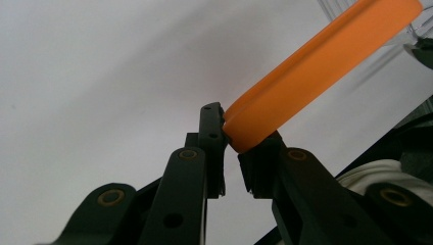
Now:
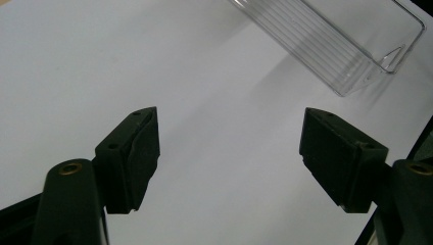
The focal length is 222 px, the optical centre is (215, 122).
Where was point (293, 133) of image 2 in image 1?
hidden
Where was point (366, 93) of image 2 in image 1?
[377, 53]
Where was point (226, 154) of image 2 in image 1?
[199, 96]
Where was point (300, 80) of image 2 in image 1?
[309, 21]
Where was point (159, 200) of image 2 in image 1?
[118, 134]
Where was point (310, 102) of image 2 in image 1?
hidden
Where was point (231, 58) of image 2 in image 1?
out of view
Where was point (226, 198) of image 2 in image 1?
hidden
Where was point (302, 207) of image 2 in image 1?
hidden
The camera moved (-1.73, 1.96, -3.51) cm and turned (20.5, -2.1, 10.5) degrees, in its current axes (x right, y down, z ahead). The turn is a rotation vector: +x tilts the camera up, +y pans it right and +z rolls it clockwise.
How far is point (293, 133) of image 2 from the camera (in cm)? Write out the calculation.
Match in image 1: hidden, so can't triangulate
Estimated depth ≈ 27.8 cm
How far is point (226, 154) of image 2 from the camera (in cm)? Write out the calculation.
Match in image 1: (199, 96)
Lens distortion: small
Corrected for the turn = (199, 96) rotated by (-20.5, 2.1, -10.5) degrees = (210, 179)
Shift in y = 179 - 154 = 25 px
Pixels from centre = 179 - 122 = 57 px
Depth = (focal length * move down - pixels from centre * move ahead) / shift = (222 * 1.96 - 57 * (-3.51)) / 25 = (435.12 - (-200.07)) / 25 = 635.19 / 25 = 25.4 cm
